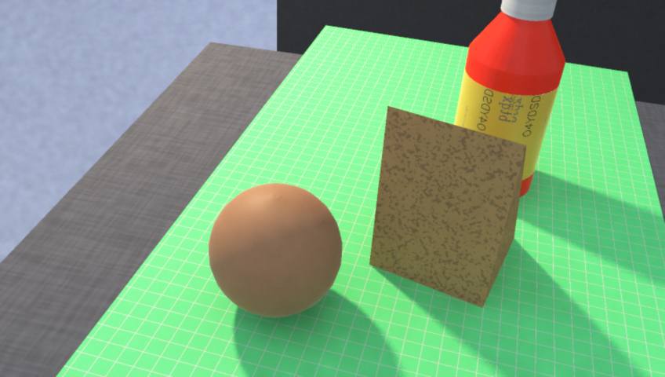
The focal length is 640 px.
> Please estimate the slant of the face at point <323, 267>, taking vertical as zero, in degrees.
14 deg
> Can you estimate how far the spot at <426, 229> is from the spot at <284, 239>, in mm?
83 millimeters
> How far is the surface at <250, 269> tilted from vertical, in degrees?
26 deg
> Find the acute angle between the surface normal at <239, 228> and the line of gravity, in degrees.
39 deg
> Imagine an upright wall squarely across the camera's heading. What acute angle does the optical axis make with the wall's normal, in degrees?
36 deg
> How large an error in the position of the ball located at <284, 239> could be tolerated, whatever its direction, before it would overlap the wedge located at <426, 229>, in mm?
25 millimeters
